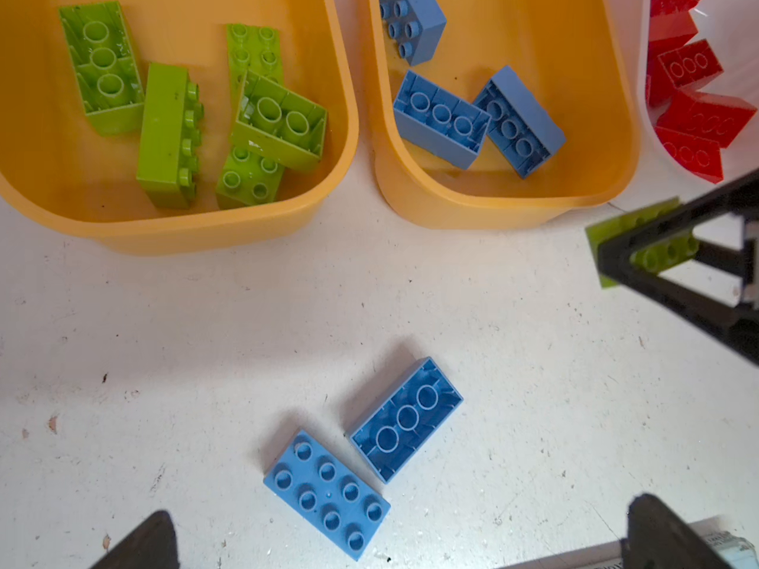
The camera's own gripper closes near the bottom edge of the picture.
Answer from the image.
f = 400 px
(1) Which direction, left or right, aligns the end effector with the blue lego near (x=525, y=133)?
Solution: Right.
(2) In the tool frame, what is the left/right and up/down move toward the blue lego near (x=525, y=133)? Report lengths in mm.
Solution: 113mm to the right, 66mm up.
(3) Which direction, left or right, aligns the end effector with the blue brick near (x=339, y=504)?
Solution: Left.
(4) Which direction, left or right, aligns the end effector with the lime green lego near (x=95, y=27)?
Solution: Left.
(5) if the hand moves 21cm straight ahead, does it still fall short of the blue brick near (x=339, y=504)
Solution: Nope.
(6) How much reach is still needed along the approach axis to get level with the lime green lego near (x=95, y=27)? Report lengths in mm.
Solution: ~207mm.
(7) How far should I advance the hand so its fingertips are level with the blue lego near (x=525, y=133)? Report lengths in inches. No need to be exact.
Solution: ~9in.
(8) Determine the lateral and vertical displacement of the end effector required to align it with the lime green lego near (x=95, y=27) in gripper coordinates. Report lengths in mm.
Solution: 151mm to the left, 121mm up.
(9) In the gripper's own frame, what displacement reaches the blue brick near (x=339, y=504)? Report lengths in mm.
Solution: 14mm to the left, 93mm down, 84mm forward.
